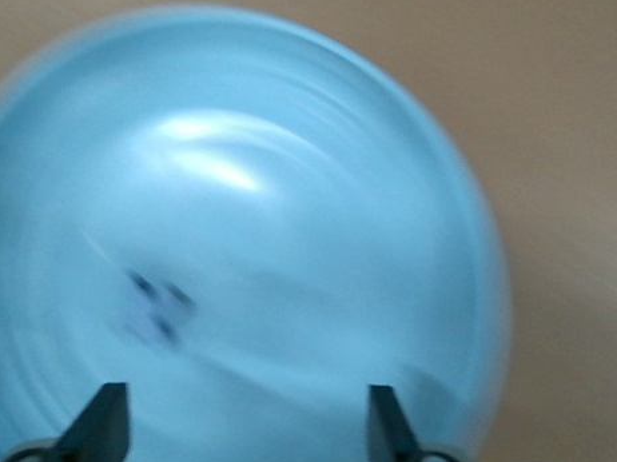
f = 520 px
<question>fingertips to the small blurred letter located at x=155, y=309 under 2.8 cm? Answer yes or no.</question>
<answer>no</answer>
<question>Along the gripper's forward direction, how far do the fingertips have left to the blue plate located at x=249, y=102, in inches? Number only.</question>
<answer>1</answer>
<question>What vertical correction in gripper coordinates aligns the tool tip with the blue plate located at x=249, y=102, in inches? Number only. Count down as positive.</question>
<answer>-4</answer>
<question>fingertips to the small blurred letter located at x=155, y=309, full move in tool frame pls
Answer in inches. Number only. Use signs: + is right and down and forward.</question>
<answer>(-1, -1, 1)</answer>
